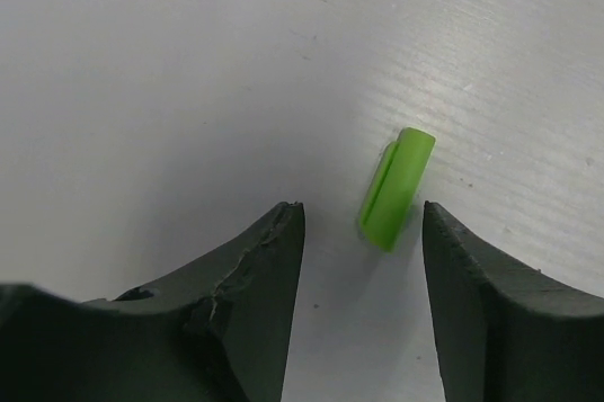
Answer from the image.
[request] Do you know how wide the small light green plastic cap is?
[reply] 1.4 cm
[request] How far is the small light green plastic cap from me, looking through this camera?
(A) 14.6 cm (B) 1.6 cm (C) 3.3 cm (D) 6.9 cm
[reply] (A) 14.6 cm
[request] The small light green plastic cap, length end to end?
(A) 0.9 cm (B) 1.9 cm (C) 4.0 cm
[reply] (C) 4.0 cm
